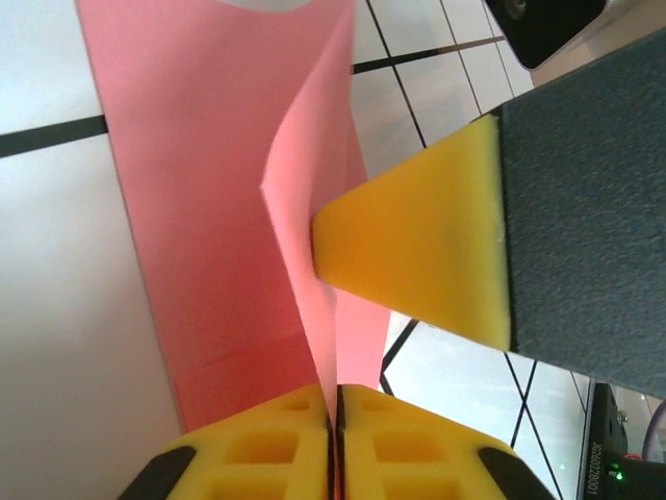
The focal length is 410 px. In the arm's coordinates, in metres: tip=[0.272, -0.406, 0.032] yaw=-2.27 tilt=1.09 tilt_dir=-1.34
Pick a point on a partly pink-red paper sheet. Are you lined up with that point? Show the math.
Partly pink-red paper sheet: at (225, 98)
Where the gripper would land if lowered straight down: (337, 402)
Error right in the picture ≈ -0.024 m
Error up in the picture ≈ 0.080 m
Picture right, in the arm's axes = (cos(yaw), sin(yaw)) = (cos(-2.27), sin(-2.27)) = (-0.644, -0.765)
Picture up, in the arm's axes = (-sin(yaw), cos(yaw)) = (0.765, -0.644)
Move = error right × picture right + error up × picture up = -0.024 × (-0.644, -0.765) + 0.080 × (0.765, -0.644) = (0.077, -0.033) m
Goal = tip + move = (0.272, -0.406) + (0.077, -0.033) = (0.349, -0.439) m
Distance to move = √(0.077² + (-0.033)²) = 0.084 m
Lined up (within 0.02 m)? 0.084 ≥ 0.02, so no
